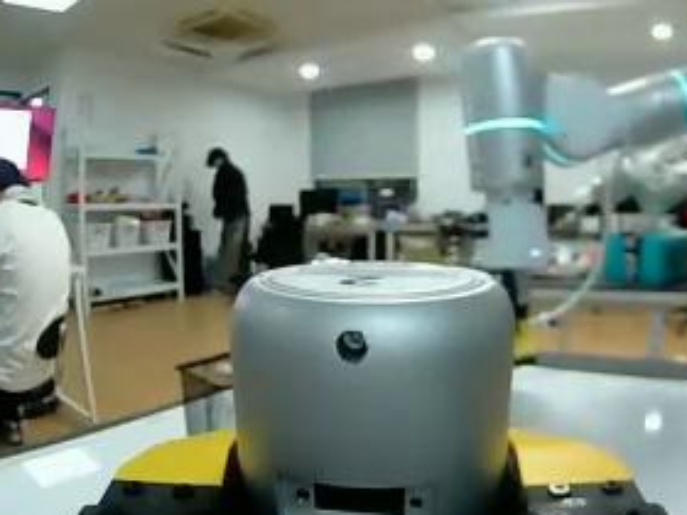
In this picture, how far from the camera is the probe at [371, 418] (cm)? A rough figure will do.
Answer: about 7 centimetres
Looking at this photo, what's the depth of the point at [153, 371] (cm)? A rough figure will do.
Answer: about 300 centimetres
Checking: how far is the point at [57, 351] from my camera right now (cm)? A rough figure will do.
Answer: about 158 centimetres
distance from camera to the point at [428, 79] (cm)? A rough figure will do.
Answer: about 539 centimetres
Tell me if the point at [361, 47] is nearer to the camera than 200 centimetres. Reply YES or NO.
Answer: NO
